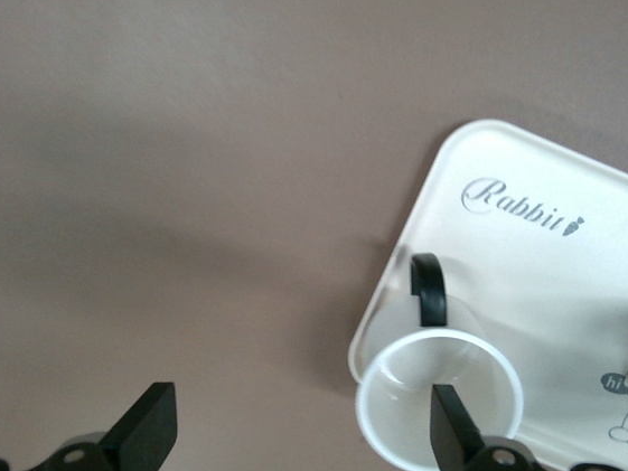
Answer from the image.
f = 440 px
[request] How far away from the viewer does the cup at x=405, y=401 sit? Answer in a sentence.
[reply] It's 325 mm away.
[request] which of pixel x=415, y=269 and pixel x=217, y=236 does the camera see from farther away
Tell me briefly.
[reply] Looks like pixel x=217, y=236.
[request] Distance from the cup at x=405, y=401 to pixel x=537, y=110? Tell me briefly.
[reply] Best guess: 230 mm.
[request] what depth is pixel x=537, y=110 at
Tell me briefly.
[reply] Estimated at 291 mm.
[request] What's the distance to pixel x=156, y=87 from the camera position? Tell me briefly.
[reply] Approximately 317 mm.
